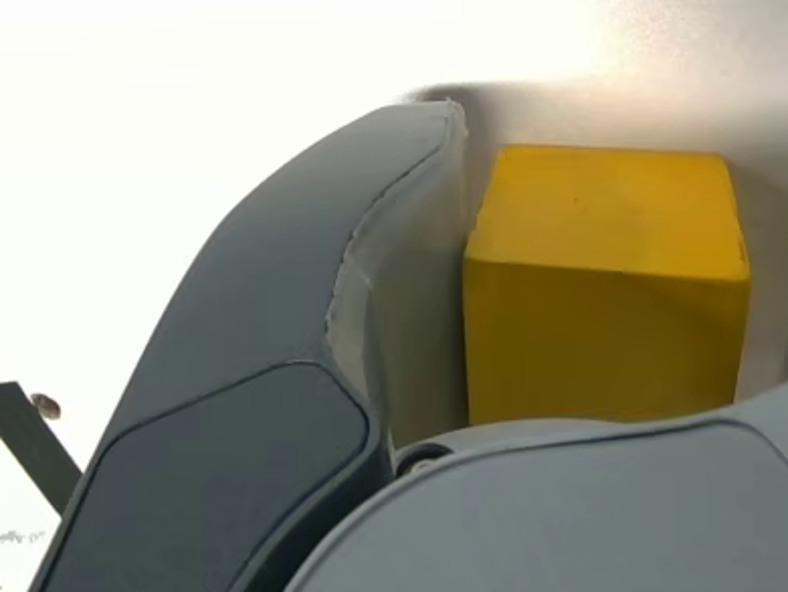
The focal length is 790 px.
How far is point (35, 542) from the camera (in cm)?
24.8
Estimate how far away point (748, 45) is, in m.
0.130
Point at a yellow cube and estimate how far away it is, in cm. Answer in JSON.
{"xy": [607, 285], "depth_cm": 11.2}
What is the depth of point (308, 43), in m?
0.147
